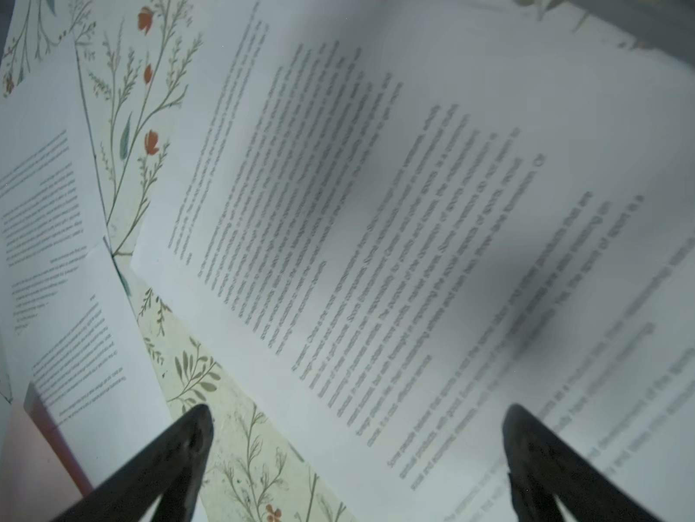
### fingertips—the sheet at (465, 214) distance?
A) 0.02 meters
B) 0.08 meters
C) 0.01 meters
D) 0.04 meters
B) 0.08 meters

